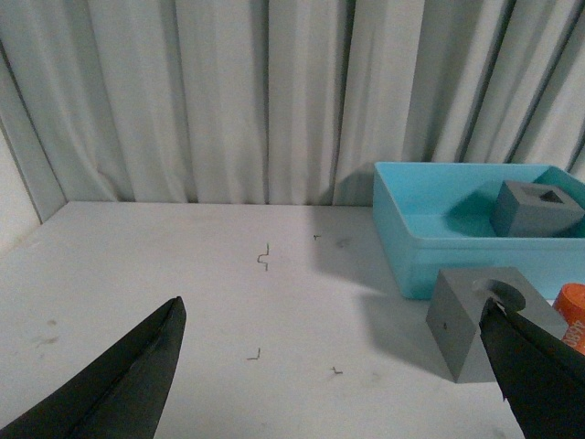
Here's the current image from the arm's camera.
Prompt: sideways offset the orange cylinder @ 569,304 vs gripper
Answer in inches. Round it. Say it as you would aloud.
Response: Right by eleven inches

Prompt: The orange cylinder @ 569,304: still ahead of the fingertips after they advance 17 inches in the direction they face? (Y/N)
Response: N

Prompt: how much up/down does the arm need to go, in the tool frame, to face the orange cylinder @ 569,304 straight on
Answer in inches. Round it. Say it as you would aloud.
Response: Down by seven inches

